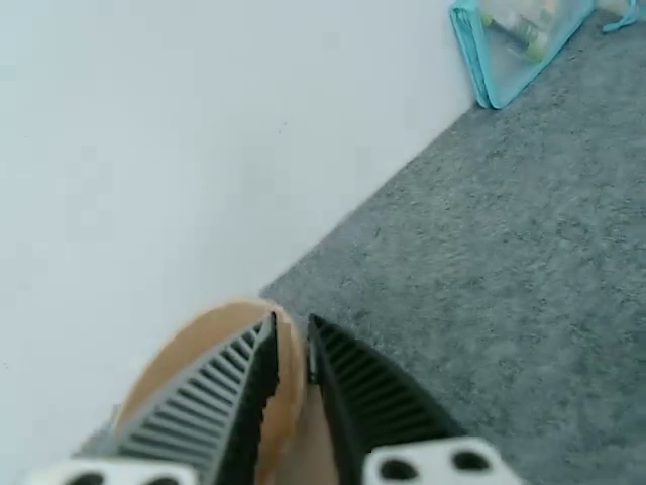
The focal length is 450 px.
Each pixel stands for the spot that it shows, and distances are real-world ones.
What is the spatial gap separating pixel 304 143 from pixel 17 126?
0.706 ft

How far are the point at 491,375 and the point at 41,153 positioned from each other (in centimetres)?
32.5

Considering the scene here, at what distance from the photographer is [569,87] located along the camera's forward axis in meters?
0.424

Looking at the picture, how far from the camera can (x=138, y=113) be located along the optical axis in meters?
0.318

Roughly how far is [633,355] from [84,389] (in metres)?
0.421

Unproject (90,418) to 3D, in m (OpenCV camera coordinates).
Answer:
(-0.211, 0.158, 0.419)

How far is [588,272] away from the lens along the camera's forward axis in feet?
1.046

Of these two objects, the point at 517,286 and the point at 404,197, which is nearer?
the point at 517,286

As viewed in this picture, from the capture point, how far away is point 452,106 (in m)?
0.486

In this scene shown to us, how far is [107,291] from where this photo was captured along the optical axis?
36.2 cm

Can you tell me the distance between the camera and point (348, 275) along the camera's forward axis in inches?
15.60

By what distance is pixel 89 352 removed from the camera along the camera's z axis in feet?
1.253

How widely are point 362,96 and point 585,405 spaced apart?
0.301 metres

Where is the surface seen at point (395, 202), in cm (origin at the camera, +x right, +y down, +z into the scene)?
(6.9, -4.0, 42.6)

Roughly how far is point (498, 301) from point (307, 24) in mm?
259

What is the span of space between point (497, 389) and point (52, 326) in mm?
325

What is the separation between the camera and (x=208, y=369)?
10.0 cm

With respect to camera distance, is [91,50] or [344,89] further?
[344,89]

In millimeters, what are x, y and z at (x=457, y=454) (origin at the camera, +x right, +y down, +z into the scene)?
(22, 33, 74)

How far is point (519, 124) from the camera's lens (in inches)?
16.60
